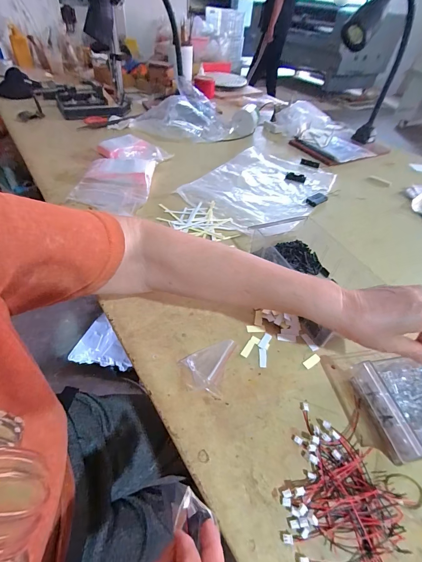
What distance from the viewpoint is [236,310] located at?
1.410 feet

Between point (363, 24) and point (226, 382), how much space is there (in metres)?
0.924

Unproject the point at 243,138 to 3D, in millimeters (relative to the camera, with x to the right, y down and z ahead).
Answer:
(118, -521, 978)

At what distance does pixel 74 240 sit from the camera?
0.764ft

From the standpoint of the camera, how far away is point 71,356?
106.9cm

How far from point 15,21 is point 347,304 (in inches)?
78.02

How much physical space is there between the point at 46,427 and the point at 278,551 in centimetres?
24.5

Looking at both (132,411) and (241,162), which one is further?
(241,162)

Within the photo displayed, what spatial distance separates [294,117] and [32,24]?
137.8 centimetres

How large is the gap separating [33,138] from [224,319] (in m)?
0.823

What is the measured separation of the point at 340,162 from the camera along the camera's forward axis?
2.866ft

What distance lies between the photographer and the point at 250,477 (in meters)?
0.281

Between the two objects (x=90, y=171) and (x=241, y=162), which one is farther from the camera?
(x=241, y=162)

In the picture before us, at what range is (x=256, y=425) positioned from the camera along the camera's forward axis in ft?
1.037

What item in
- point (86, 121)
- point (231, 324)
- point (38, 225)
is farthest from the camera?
point (86, 121)

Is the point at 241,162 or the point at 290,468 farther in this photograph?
the point at 241,162

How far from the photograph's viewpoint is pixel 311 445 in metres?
0.300

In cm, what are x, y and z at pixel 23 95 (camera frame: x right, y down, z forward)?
(-72.8, -72.0, 103.9)

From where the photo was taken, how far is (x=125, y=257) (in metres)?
0.287

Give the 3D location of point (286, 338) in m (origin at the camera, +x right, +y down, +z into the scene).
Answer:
(0.113, 0.086, 0.401)

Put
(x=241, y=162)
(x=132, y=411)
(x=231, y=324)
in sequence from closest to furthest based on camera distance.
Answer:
(x=231, y=324), (x=132, y=411), (x=241, y=162)

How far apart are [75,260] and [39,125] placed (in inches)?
36.84

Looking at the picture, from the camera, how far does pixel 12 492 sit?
0.755 ft
